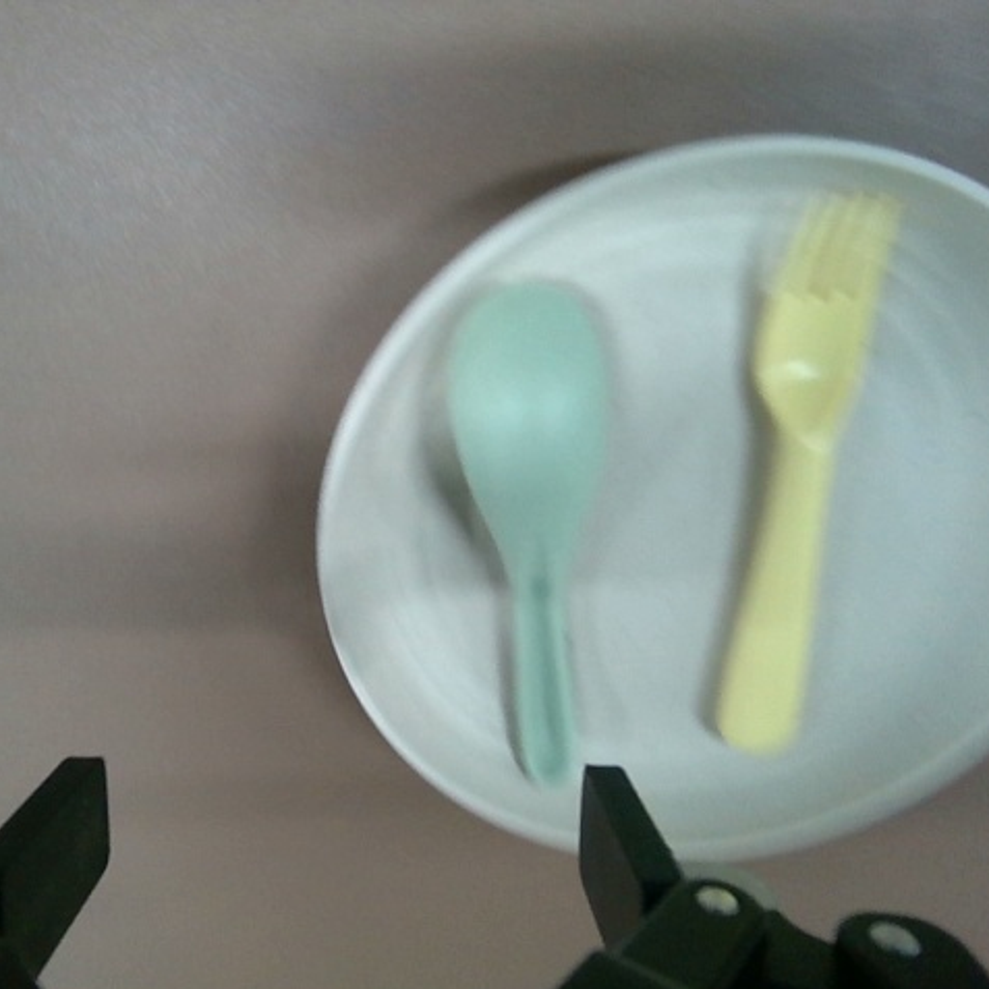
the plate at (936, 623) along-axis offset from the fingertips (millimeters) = 67
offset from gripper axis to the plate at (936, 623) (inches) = 6.5 to the right, 0.9 up
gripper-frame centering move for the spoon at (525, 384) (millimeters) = 42 to the right, 89 up
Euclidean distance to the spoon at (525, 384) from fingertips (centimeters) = 10.6
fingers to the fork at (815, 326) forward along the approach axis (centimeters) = 3.8
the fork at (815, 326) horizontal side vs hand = right
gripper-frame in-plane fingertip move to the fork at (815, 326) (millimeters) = 112 to the right, 103 up
